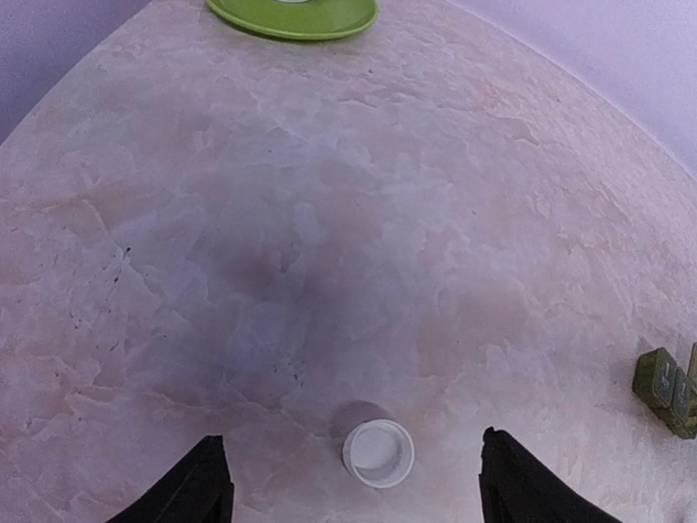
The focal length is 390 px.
### Guess how far the small round white plastic cap at (379, 453) is from the lens. Answer in centimeters. Digits only.
16.1

### Say the depth of the mottled beige stone-look desk at (327, 218). Answer in centimeters. Digits only.
20.5

### At what distance from the camera does pixel (354, 193) appear? Answer in centimeters. Digits only.
21.7

